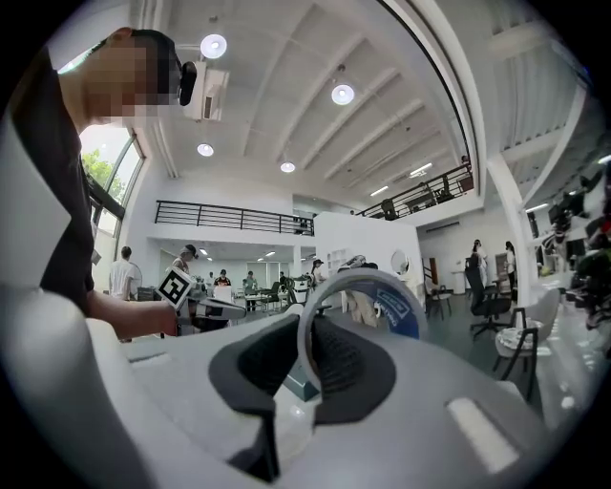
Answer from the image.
**Question:** depth of the spot at pixel (219, 129)
**Answer:** 3.93 m

**Question:** Looking at this photo, is the spot at pixel (244, 232) farther from the camera than the spot at pixel (412, 282)?
**Answer:** Yes

**Question:** Determine whether the spot at pixel (232, 151) is positioned farther from the camera than the spot at pixel (323, 180).
**Answer:** No

**Question:** Determine whether the spot at pixel (297, 186) is positioned farther from the camera than the spot at pixel (239, 170).
**Answer:** Yes

**Question:** Tell me the distance between the spot at pixel (219, 129) and the spot at pixel (297, 186).
**Answer:** 4.23 m

